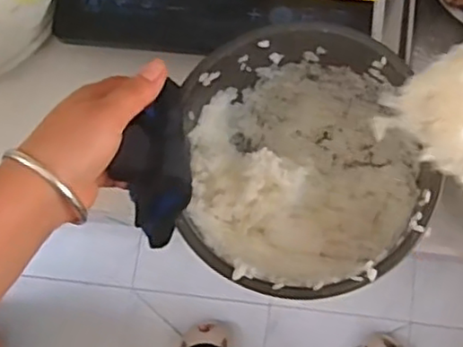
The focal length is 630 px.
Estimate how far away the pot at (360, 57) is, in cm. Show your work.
Endpoints: (309, 23), (309, 301)
Real size: about 22.5 cm
Size in the image = 301 - 23 = 278 px
Distance = focal length * real size / size in the image = 630 * 22.5 / 278 = 51.0 cm
